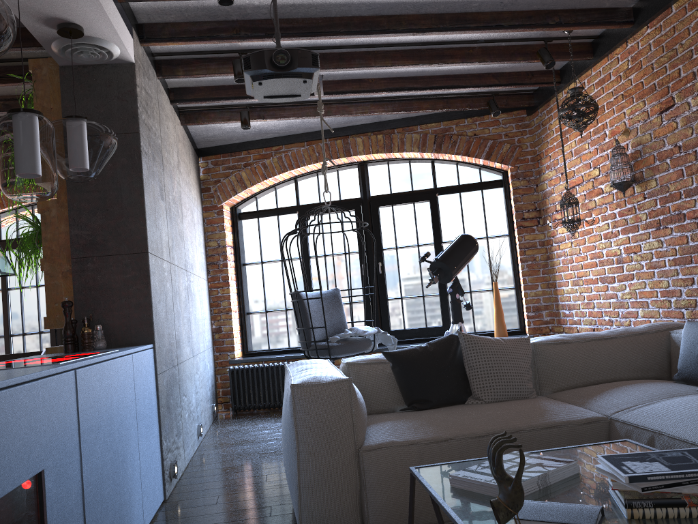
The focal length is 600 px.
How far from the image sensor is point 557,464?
1.71 m

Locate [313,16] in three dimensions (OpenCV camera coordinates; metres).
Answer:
(-0.22, -1.53, 3.70)

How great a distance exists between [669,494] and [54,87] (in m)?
3.55

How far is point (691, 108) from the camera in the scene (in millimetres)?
3586

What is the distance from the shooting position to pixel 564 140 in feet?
16.8

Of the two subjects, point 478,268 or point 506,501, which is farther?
point 478,268

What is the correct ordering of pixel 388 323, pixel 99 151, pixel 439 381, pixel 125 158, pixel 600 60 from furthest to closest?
1. pixel 388 323
2. pixel 600 60
3. pixel 125 158
4. pixel 439 381
5. pixel 99 151

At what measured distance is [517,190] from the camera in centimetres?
572

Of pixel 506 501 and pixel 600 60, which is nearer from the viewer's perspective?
pixel 506 501

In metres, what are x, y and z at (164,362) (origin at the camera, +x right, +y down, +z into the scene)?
(-1.07, 0.56, 3.50)

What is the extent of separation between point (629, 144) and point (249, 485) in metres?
3.37

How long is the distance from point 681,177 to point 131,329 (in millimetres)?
3371

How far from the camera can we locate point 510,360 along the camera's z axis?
3117 mm

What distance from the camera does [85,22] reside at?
9.50 feet

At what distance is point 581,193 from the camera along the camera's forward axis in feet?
16.2

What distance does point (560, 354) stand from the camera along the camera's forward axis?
11.0 feet

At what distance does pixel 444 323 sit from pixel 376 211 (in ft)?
4.37

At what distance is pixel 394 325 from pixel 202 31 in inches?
1599

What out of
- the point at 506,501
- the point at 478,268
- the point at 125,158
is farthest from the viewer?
the point at 478,268

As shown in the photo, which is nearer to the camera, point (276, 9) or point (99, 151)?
point (99, 151)

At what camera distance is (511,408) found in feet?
9.29

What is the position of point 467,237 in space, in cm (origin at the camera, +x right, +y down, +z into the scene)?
(101, -24, 511)

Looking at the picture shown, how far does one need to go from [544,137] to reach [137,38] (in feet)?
11.8
